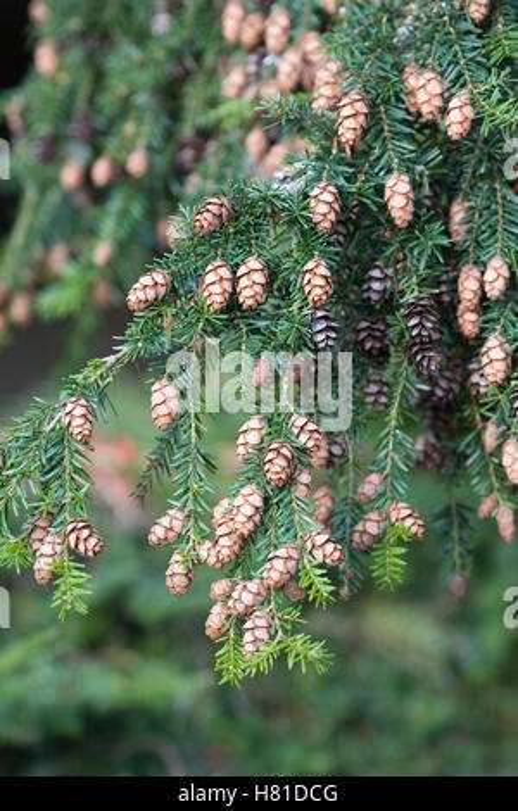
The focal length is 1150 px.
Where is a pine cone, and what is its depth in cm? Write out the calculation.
Position in the image: (353, 119)
Edges: (347, 154), (356, 90)
Span in the image = √((356 − 347)² + (154 − 90)²) = 65 px
Actual span ≈ 2.4 cm
Depth = focal length × actual span / span in the image = 1150 × 2.4 / 65 = 42.5 cm
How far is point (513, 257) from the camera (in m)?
0.42
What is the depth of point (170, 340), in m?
0.42
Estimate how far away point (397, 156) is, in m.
0.43
